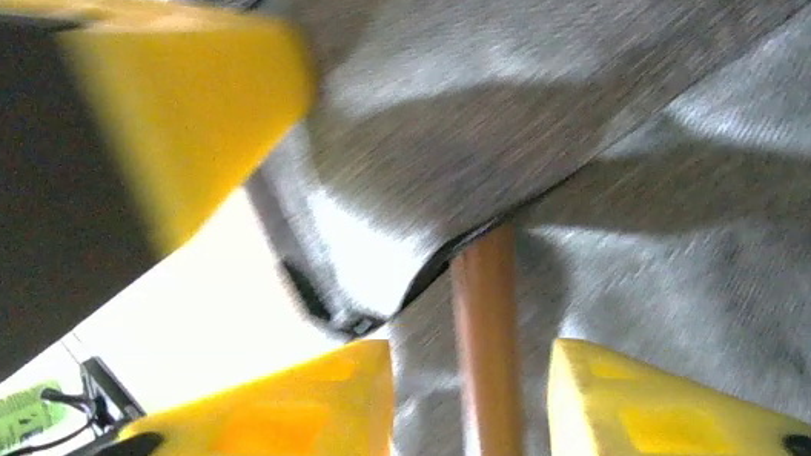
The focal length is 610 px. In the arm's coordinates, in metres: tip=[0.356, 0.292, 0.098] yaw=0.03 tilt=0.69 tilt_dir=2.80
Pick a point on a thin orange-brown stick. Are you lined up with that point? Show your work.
Thin orange-brown stick: pixel (483, 294)
Going straight down, the gripper lands at: (561, 305)
Gap right in the picture ≈ -0.009 m
Gap up in the picture ≈ 0.004 m
Picture right, in the arm's axes = (cos(yaw), sin(yaw)) = (cos(0.03), sin(0.03)) = (1.000, 0.030)
Picture up, in the arm's axes = (-sin(yaw), cos(yaw)) = (-0.030, 1.000)
Move = gap right × picture right + gap up × picture up = -0.009 × (1.000, 0.030) + 0.004 × (-0.030, 1.000) = (-0.009, 0.004) m
Goal = tip + move = (0.356, 0.292) + (-0.009, 0.004) = (0.347, 0.296) m
Length of the move = √((-0.009)² + 0.004²) = 0.010 m
Lined up (within 0.02 m)? 0.010 < 0.02, so yes
